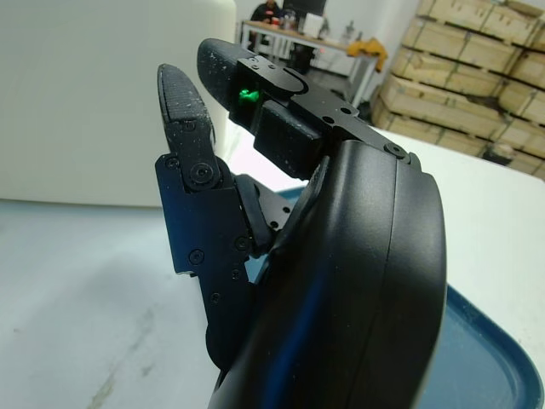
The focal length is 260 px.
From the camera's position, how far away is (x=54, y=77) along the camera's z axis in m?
0.162

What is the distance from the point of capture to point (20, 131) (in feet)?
0.586
